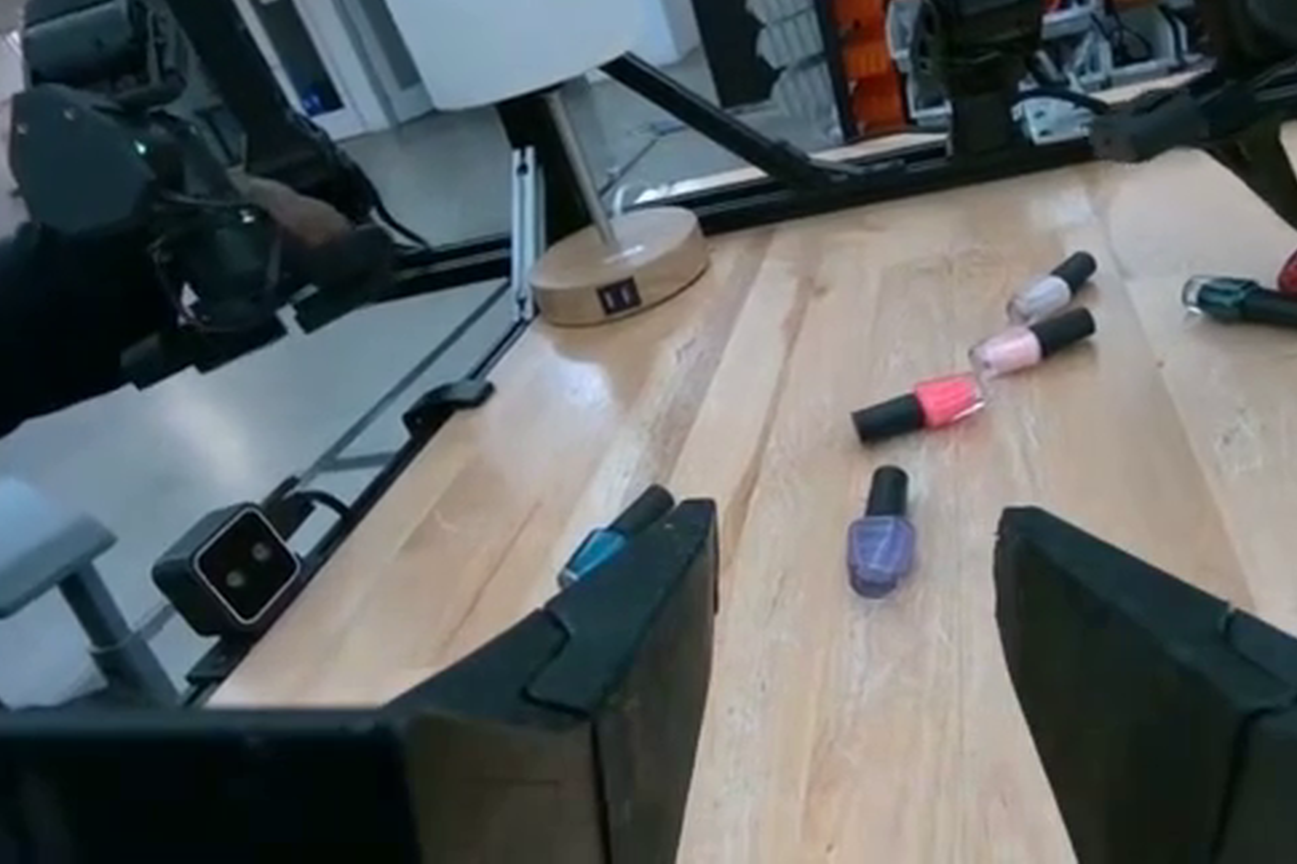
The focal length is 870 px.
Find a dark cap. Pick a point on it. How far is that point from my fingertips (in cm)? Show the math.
Where the fingertips would meet: at (850, 535), depth ≈ 10.9 cm
Dark cap: at (897, 418), depth ≈ 40.3 cm
Forward = object depth − fingertip depth = 40.3 − 10.9 = 29.4 cm
Right of the fingertips ≈ 5.0 cm
Down from the fingertips ≈ -0.4 cm
Distance = √(forward² + right² + down²) = √(29.4² + 5.0² + (-0.4)²) = 29.8 cm
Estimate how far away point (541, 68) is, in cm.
53.9
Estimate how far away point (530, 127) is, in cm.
69.6
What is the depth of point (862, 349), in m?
0.492
